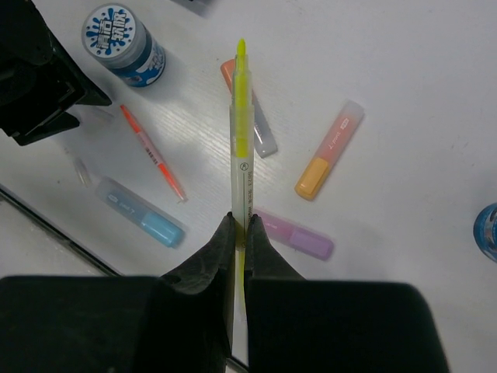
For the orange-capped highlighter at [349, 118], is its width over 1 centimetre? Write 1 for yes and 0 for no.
1
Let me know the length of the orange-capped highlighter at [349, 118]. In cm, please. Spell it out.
twelve centimetres
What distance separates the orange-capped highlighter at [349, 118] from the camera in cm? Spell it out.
thirty-four centimetres
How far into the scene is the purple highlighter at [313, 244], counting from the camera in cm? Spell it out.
thirty-two centimetres
